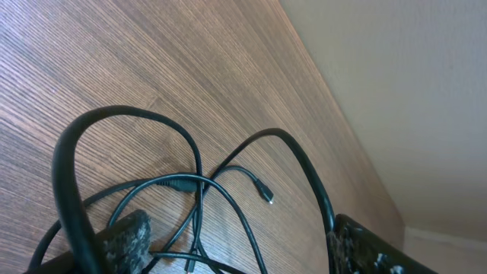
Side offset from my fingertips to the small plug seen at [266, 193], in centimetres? 3.4cm right.
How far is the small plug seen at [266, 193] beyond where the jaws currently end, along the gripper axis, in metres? 0.218m.
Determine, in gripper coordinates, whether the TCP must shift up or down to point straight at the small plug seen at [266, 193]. Down.
